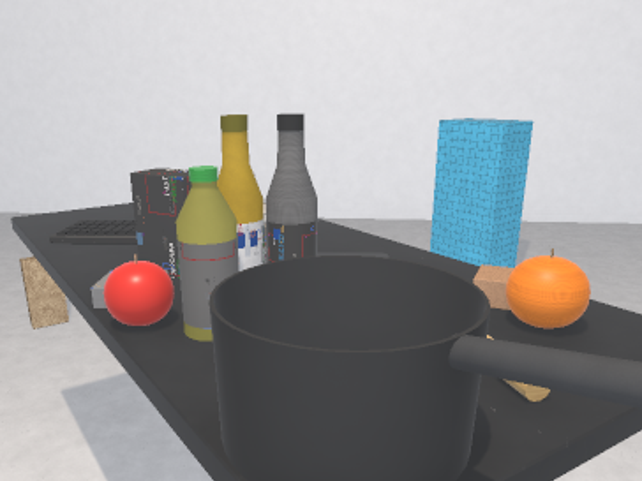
Need depth of the pot at [418, 395] from the camera. (in cm) No need to be exact. 34 centimetres
Am I right that the bottle at [205, 249] is closer to the camera than the point at [452, 164], or not? Reply YES or NO. YES
Which of the point at [302, 217] and the point at [258, 404] is at the greater distance from the camera? The point at [302, 217]
